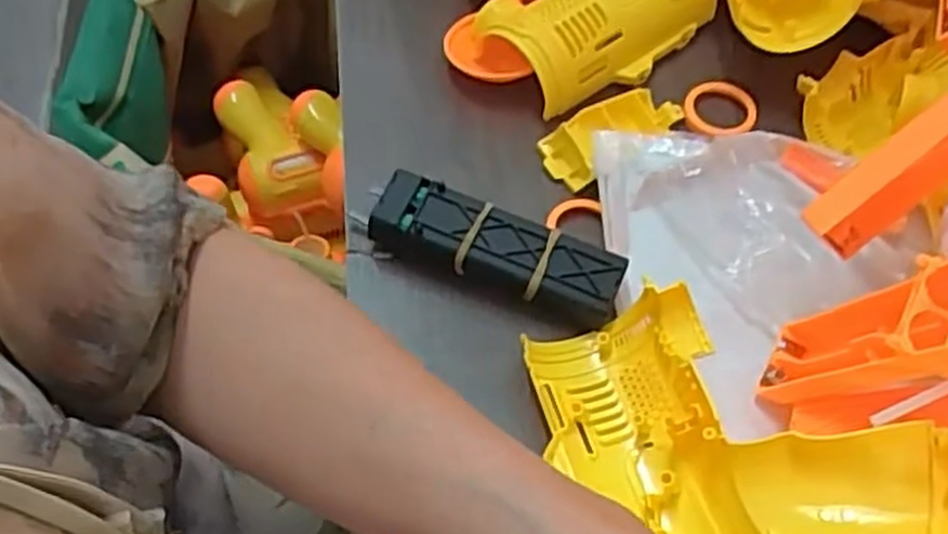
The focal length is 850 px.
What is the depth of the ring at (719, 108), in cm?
42.5
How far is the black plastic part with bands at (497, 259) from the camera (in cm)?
37.1
